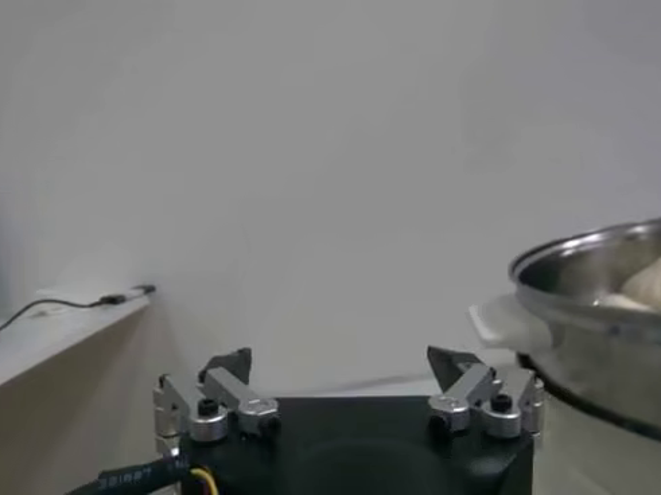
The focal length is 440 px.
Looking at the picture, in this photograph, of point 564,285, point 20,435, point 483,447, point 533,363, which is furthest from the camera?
point 20,435

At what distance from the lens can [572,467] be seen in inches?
12.31

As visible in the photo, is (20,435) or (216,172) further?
(20,435)

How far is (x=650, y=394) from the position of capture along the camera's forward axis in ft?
0.79

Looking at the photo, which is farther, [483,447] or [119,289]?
[119,289]

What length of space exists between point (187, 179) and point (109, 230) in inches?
6.36

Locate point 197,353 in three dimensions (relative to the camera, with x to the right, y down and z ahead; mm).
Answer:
(-221, 175, 723)

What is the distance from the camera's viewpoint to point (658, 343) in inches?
9.08

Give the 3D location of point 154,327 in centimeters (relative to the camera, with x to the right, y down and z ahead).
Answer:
(-29.4, 13.3, 72.5)

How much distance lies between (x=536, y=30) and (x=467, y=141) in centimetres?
16.9

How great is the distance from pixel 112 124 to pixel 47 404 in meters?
0.50

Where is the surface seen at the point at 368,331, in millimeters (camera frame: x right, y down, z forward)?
(58, 131, 689)

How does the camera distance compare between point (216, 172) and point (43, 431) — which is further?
point (43, 431)

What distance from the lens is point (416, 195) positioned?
654 millimetres

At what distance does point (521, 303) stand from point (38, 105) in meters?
0.77

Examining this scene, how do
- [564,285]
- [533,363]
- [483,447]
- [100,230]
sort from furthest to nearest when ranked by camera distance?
[100,230], [564,285], [533,363], [483,447]

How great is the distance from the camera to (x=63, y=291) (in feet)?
2.42

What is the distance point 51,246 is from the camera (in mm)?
729

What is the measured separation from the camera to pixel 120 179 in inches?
27.62

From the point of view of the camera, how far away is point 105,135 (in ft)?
2.28

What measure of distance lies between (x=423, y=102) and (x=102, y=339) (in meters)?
0.64

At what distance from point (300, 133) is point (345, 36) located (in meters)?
0.15

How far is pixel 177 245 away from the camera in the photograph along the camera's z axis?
70.5 cm
